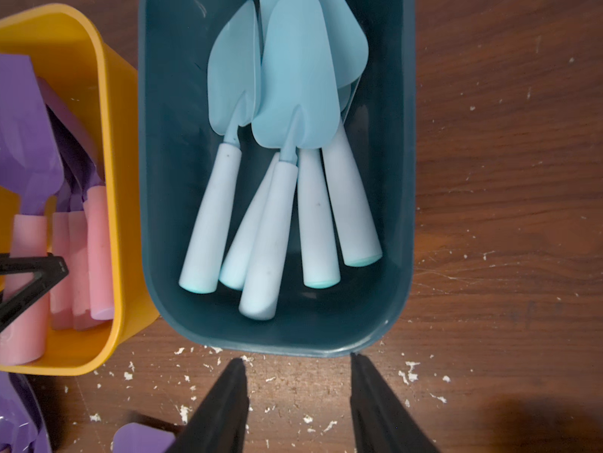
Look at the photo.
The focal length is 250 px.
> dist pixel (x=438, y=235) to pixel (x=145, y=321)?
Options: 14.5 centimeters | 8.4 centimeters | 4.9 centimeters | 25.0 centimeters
25.0 centimeters
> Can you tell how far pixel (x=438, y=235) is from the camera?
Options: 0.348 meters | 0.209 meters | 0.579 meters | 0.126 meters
0.209 meters
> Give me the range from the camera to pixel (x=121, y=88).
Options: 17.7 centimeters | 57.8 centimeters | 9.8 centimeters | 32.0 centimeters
17.7 centimeters
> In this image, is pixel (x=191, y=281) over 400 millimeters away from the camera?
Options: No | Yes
No
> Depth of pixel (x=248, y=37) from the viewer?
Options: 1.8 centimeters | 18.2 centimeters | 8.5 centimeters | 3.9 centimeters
18.2 centimeters
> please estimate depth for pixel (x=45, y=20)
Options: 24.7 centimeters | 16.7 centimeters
16.7 centimeters
